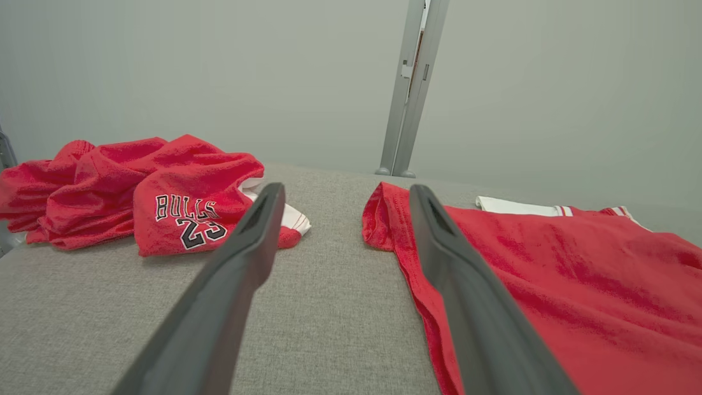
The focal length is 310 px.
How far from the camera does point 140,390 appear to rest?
51 mm

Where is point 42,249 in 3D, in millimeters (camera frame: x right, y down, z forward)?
(-287, 49, 270)

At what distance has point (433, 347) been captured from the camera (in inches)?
9.02

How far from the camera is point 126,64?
2.102ft

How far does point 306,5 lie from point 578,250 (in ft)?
2.003

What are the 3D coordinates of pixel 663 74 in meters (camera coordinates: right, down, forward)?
(0.699, -0.275, 0.675)

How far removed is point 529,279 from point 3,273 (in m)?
0.462

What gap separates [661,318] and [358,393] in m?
0.269

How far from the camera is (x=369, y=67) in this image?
2.178ft

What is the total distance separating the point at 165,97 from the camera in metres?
0.681

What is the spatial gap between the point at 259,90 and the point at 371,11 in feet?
0.963

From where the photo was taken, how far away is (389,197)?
30.5 cm

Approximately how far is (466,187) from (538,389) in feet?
1.480

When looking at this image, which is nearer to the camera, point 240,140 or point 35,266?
point 35,266

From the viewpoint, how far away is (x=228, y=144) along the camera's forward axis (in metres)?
0.744

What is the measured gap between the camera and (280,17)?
23.93 inches

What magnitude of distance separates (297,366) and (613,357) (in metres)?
0.236

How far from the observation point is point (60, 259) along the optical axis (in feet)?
0.851

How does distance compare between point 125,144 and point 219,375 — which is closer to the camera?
point 219,375

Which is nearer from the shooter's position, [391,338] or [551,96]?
[391,338]

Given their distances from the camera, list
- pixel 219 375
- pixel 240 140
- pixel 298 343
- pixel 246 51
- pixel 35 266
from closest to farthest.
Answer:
pixel 219 375 → pixel 298 343 → pixel 35 266 → pixel 246 51 → pixel 240 140

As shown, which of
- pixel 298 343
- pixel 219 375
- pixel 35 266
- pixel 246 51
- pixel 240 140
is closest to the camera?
pixel 219 375

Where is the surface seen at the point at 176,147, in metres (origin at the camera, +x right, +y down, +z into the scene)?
(-0.170, -0.048, 0.292)
